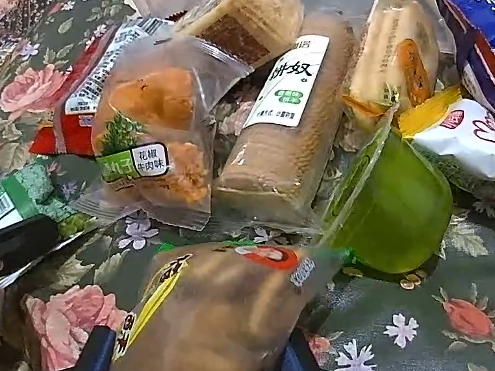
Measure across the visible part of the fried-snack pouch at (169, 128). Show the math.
Physical size: about 4.8 cm
Edge pixels: (96, 108), (212, 141)
Size in the image = sqrt((212 - 96)^2 + (141 - 108)^2) = 121 px
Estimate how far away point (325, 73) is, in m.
0.149
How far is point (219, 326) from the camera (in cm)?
10.4
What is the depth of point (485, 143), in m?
0.112
